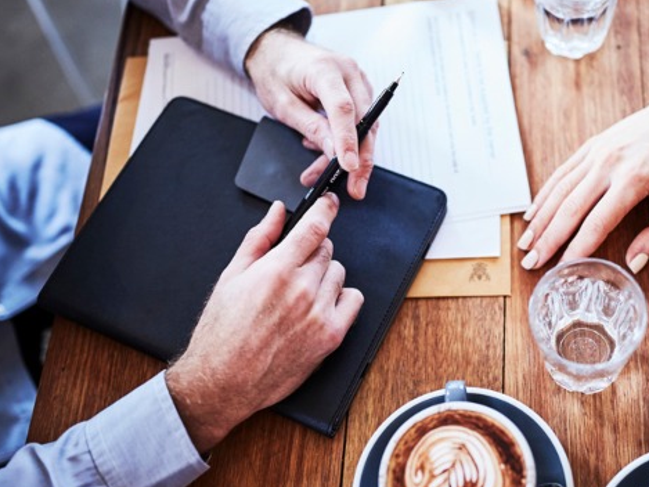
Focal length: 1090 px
Width-wise, the black leather tablet case located at x=205, y=228 comes in at 209 millimetres.
The longest visible dimension of the cream colored folder located at x=429, y=271 is 308 millimetres.
The white document located at x=422, y=111 has a width of 203 millimetres.
The physical length of the white document located at x=422, y=111 comes to roughly 300 millimetres.
Measured from the camera, the closer of the white document located at x=422, y=111 and the white coffee cup located at x=457, y=478 is the white coffee cup.
Going straight from the black leather tablet case located at x=205, y=228 to the white document located at x=422, y=111 covers 190 millimetres.
